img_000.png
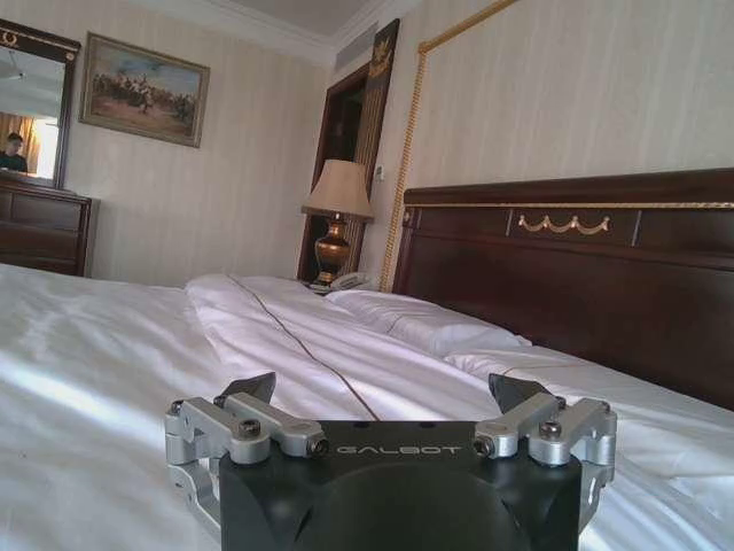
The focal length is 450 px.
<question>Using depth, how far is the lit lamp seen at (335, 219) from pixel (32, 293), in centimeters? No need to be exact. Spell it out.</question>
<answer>one hundred seventy centimetres</answer>
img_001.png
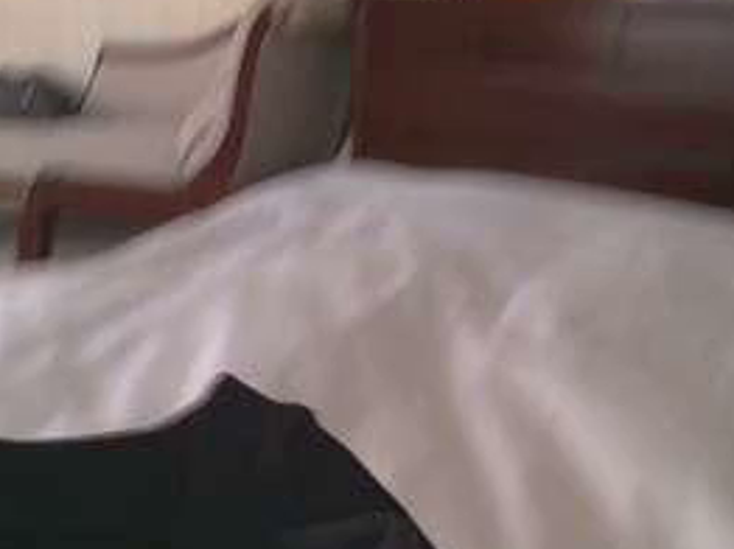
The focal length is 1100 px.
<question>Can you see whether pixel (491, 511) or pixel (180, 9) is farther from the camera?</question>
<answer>pixel (180, 9)</answer>
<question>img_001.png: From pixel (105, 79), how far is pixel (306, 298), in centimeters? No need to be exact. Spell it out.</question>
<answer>three hundred seventeen centimetres</answer>
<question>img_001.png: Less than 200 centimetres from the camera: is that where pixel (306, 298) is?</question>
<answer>yes</answer>
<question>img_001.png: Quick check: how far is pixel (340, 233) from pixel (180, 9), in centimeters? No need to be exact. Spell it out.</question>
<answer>two hundred eighty-four centimetres</answer>
